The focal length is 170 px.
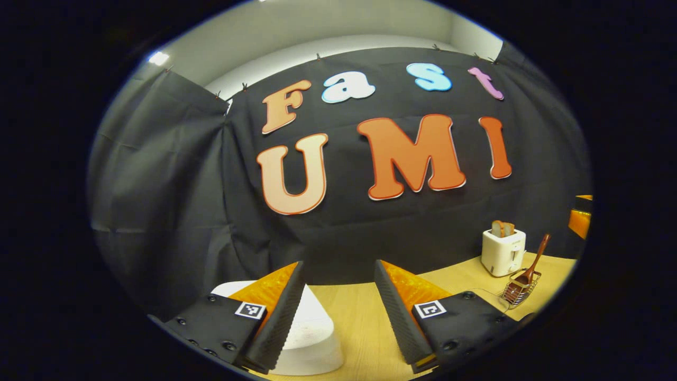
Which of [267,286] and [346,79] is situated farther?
[346,79]

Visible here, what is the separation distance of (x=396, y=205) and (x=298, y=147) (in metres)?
0.429

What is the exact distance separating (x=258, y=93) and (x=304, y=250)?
3.169ft

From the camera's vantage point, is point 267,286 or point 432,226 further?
point 432,226

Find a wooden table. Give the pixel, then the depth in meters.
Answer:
(360, 318), 0.383 meters

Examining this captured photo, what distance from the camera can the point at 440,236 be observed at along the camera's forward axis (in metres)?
0.532

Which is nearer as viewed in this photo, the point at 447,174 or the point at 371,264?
the point at 447,174

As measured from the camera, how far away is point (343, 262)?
0.599 metres

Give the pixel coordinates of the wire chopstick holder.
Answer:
(521, 289)

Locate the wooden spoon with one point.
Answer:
(533, 263)

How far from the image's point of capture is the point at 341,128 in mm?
588

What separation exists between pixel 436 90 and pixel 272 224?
98.2 cm

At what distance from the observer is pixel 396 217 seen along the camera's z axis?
550 mm

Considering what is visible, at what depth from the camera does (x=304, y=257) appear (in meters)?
0.620

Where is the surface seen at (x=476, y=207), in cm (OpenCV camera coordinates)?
(52.8, 5.4, 48.4)

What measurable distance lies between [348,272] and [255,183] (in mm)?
589

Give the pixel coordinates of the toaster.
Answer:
(503, 251)

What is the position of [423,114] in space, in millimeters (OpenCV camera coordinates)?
(326, -348, 522)

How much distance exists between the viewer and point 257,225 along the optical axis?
2.284 feet

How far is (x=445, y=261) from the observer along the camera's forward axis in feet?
1.770

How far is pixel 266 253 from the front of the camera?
2.227 ft

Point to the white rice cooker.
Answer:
[312,338]
